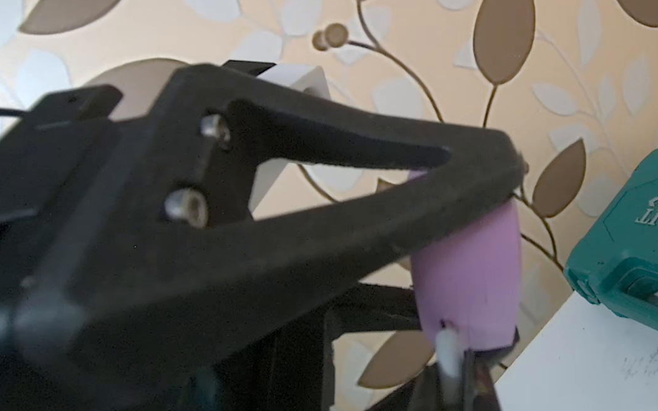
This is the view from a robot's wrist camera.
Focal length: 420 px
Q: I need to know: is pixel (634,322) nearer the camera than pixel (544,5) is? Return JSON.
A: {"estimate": true}
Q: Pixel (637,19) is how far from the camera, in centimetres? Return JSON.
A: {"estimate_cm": 46.8}
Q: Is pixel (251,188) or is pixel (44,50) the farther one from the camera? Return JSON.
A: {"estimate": "pixel (44,50)"}
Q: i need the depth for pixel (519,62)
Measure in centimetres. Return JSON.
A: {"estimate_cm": 48.5}
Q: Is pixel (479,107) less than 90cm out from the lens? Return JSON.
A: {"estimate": true}
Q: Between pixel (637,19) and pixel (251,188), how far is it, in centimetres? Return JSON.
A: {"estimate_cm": 60.7}
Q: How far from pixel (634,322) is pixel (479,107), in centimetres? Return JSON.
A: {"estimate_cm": 28.3}
